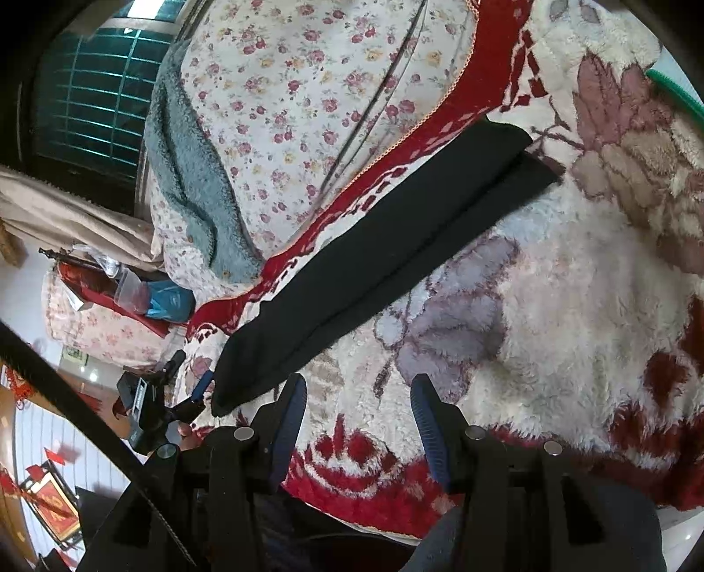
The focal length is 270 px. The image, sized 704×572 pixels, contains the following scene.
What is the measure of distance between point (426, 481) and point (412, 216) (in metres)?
0.201

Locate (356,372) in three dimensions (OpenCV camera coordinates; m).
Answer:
(0.001, 0.049, 0.221)

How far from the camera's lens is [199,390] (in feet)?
1.245

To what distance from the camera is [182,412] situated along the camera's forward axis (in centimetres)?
34.6

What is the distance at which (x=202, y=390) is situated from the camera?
38.1 cm

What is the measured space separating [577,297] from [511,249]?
5.5 cm

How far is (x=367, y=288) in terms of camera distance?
0.760ft

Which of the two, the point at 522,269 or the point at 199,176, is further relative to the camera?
the point at 199,176

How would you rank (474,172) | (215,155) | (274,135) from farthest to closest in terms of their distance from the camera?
(215,155) → (274,135) → (474,172)

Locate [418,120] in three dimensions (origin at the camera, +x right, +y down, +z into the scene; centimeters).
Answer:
(9.8, -29.9, 33.7)

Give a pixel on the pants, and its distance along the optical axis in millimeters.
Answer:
[379,264], 227 millimeters

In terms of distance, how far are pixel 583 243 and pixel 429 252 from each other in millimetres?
110

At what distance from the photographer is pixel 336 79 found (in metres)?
0.330

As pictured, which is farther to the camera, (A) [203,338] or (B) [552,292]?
(A) [203,338]

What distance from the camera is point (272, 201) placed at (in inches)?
21.28

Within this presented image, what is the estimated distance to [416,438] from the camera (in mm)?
164

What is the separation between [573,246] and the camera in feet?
0.378

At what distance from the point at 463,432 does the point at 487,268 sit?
0.115 meters
